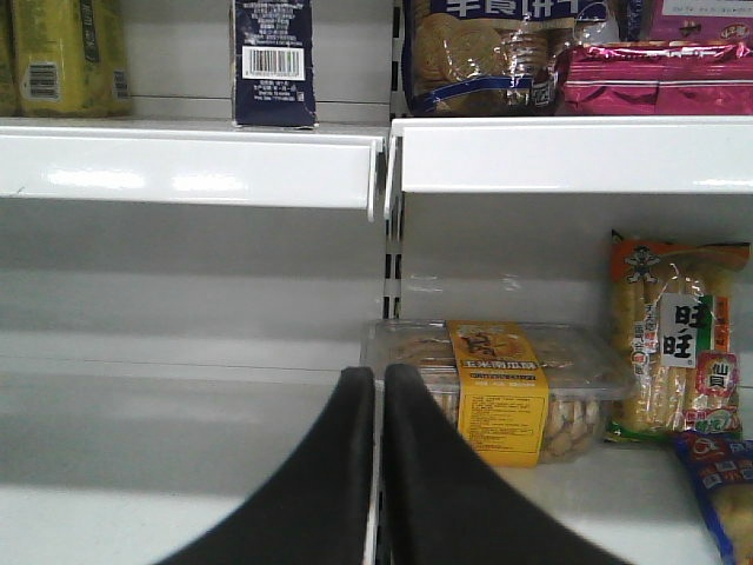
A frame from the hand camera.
The span of the yellow label from edge to edge is 2.9 inches.
The longest visible dimension of the yellow label is 5.6 inches.
The camera depth at the yellow label is 18.9 inches.
Of the cookies and the snack bag, the one sitting further away is the snack bag.
